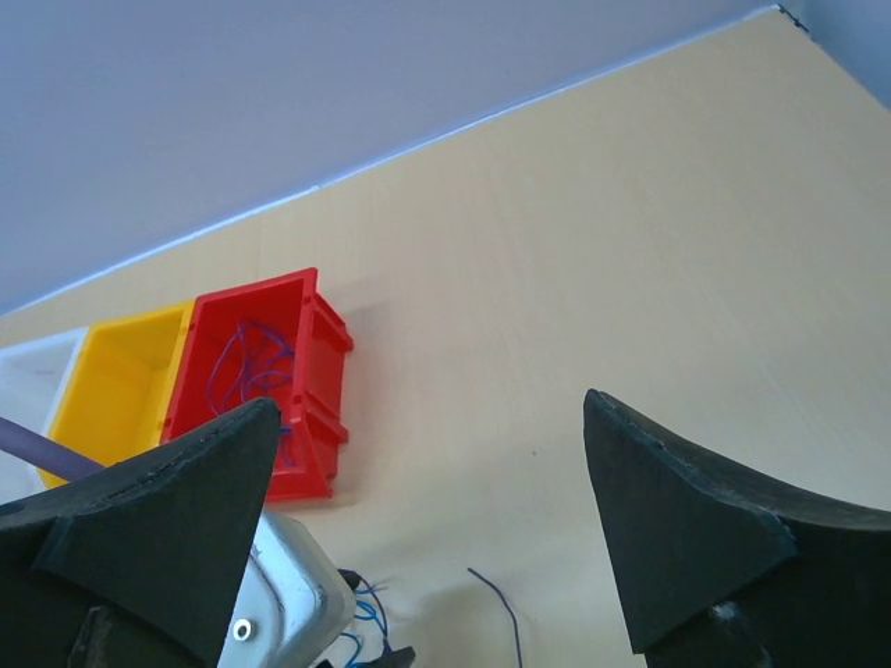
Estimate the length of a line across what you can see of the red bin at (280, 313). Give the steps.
Actual span ≈ 13.2 cm
Edge pixels: (182, 357), (340, 397)
Span in the image = √((340 - 182)² + (397 - 357)²) = 163 px
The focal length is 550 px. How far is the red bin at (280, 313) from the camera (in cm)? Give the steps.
Distance from the camera = focal length · actual span / span in the image = 550 · 13.2 / 163 = 44.5 cm
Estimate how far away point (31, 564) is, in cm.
6.2
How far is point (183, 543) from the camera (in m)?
0.097
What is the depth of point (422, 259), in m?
0.530
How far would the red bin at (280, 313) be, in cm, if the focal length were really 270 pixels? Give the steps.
Distance from the camera = focal length · actual span / span in the image = 270 · 13.2 / 163 = 21.9 cm
